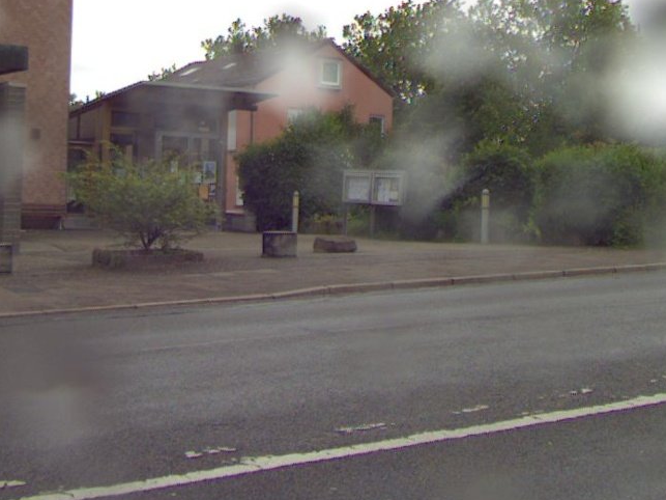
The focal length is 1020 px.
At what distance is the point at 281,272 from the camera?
14769mm

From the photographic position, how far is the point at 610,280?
14208 millimetres

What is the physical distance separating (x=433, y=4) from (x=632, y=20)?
16102mm

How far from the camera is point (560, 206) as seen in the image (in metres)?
22.0

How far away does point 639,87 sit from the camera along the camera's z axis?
47.5 meters

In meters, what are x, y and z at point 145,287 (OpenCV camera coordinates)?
(-2.40, 0.46, 12.86)

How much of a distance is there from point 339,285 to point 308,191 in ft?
52.6

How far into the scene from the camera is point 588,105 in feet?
157

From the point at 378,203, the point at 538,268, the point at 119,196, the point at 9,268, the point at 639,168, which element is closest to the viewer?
the point at 9,268

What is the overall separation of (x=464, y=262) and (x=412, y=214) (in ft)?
29.2

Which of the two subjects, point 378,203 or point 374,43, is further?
point 374,43

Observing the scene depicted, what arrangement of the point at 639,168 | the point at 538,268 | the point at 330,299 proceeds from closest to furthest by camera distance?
the point at 330,299, the point at 538,268, the point at 639,168

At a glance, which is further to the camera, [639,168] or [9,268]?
[639,168]

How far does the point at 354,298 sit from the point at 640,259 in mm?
7656

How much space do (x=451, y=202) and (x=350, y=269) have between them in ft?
34.0

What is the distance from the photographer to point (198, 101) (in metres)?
30.3

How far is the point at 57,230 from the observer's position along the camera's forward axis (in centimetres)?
2322

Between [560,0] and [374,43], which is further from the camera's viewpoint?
[374,43]

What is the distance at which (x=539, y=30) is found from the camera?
69.4 metres

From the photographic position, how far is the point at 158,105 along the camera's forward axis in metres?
29.7

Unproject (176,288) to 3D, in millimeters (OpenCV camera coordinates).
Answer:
(-2012, 474, 12977)

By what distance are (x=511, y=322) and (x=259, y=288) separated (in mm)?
4171

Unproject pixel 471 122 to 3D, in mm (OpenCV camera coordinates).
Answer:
(6582, -5957, 49884)
